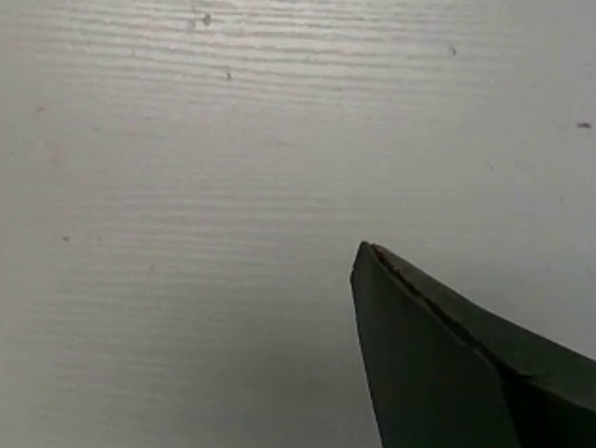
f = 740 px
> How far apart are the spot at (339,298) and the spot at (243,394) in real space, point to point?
About 5.3 cm, straight-line.
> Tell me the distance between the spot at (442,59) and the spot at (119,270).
approx 14.5 cm
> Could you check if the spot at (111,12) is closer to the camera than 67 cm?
Yes.
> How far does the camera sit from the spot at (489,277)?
It's 28.0 cm away.
